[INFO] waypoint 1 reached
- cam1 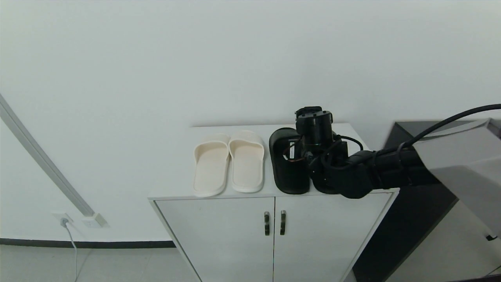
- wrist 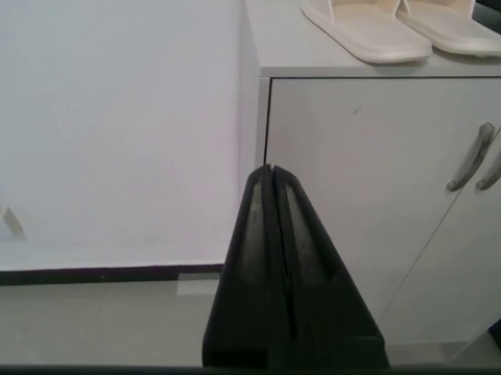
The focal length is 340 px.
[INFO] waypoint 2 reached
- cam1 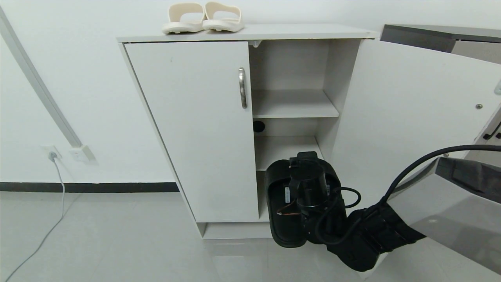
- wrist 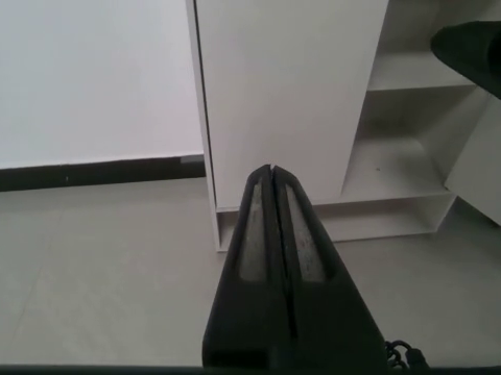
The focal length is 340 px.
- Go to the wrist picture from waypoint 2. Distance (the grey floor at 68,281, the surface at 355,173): 27.3 inches
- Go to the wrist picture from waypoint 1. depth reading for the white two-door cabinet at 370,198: 18.0 inches
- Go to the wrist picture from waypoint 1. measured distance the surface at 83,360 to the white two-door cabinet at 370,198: 32.1 inches
